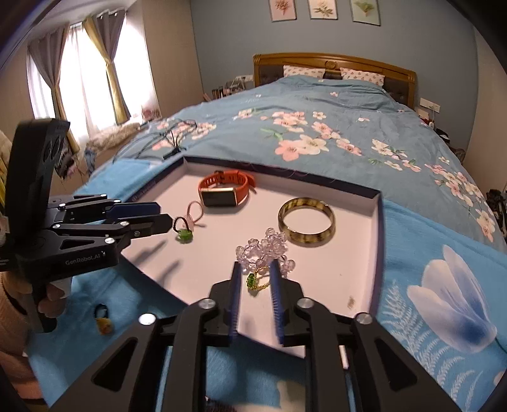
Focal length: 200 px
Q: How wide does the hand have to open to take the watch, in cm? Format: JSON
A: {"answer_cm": 6.2}
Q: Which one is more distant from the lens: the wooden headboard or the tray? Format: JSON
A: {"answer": "wooden headboard"}
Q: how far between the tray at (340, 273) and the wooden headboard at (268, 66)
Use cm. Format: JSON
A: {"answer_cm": 236.1}
